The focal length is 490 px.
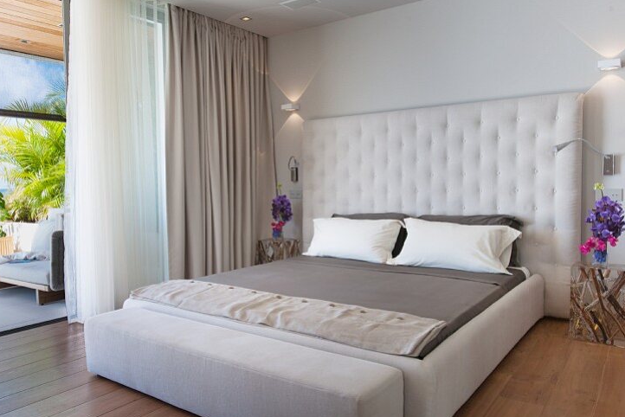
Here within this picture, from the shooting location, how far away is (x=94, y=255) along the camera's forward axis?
3512mm

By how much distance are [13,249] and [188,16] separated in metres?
4.42

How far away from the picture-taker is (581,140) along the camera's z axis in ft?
10.9

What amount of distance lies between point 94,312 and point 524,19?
3.81m

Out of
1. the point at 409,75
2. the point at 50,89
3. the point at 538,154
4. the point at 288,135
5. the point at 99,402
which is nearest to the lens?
the point at 99,402

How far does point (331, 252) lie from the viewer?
390 cm

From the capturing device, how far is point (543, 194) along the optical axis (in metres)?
3.51

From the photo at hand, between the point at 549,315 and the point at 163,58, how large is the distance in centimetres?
356

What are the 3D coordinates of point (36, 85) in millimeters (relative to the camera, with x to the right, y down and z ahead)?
(-3354, -1500, 5804)

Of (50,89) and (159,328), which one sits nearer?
(159,328)

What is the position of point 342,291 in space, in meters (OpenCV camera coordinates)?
(0.17, 0.47, 2.80)

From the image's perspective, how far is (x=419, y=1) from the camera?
4.02 meters

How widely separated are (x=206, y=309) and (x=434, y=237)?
171 centimetres

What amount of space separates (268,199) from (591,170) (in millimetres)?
2874

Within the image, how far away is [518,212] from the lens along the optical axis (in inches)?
142

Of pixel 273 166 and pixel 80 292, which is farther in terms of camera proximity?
pixel 273 166

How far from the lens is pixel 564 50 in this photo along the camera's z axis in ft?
11.4

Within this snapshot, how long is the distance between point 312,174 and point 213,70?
51.7 inches

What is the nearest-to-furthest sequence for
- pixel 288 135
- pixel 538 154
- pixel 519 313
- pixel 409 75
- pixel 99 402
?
pixel 99 402 < pixel 519 313 < pixel 538 154 < pixel 409 75 < pixel 288 135

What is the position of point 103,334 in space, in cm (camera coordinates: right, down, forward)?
(-108, 65, 249)

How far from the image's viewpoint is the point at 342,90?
4533 mm

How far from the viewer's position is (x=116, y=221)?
11.9ft
